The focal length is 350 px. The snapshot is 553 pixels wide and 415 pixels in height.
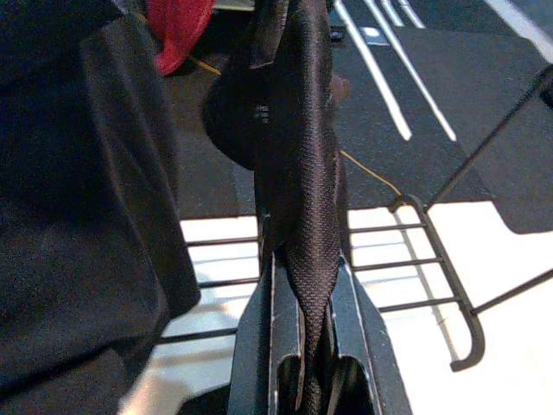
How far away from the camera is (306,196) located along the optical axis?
0.085m

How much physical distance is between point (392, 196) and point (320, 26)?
0.953m

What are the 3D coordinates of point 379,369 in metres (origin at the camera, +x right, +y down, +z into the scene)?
(0.019, 0.030, 0.065)

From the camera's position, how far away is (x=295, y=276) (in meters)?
0.077

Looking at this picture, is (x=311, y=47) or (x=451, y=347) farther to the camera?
(x=451, y=347)

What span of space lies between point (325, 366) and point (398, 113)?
1281mm

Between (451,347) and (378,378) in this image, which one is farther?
(451,347)

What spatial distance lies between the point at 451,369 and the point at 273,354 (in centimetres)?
93.8

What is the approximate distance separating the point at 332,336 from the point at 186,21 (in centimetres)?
106.7

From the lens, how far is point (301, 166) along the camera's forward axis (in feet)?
0.299

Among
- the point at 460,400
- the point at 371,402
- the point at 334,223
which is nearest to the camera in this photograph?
the point at 371,402

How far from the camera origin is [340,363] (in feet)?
0.216

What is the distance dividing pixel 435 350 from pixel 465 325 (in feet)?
0.366

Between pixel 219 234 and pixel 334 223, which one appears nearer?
pixel 334 223

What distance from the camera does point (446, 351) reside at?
2.786 feet

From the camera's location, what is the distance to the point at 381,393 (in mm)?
61

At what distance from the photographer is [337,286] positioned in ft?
0.251

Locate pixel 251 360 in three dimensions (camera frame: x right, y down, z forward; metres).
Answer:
(-0.005, 0.028, 0.065)

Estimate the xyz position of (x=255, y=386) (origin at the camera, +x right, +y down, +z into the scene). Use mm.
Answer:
(-4, 32, 62)

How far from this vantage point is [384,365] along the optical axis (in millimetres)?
66

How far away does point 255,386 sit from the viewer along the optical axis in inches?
2.43

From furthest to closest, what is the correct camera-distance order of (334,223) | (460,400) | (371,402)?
(460,400)
(334,223)
(371,402)

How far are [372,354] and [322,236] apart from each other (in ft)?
0.088
